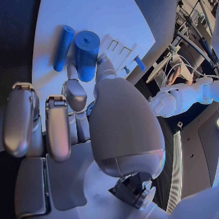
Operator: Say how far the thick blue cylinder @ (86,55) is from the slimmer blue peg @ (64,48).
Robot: approx. 2.8cm
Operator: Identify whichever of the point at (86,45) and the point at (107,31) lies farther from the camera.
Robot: the point at (107,31)
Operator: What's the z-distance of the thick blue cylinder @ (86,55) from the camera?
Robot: approx. 10.0cm
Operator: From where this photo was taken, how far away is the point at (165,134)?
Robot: approx. 242.1cm
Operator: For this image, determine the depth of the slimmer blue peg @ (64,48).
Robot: approx. 8.3cm
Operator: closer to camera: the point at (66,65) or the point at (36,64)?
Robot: the point at (36,64)
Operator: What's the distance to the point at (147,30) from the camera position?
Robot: approx. 20.0cm
